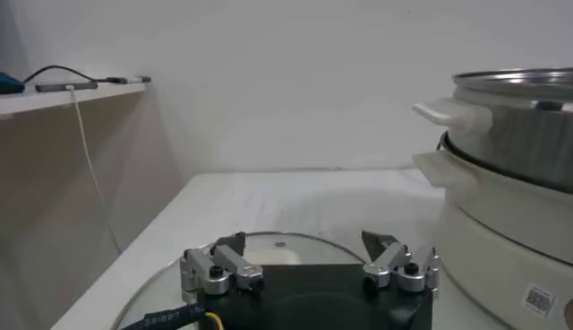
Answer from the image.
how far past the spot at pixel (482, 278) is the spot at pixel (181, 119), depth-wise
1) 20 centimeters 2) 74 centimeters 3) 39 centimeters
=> 3
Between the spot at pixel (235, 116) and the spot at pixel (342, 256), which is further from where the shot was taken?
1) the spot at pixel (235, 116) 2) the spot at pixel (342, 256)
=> 1
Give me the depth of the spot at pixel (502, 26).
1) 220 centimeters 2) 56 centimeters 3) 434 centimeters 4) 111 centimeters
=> 2
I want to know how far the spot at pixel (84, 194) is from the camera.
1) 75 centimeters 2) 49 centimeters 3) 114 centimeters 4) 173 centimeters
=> 1
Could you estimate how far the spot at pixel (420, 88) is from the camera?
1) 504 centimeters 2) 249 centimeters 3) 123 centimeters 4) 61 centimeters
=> 4
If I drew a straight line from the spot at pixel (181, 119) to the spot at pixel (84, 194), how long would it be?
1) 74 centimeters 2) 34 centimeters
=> 2
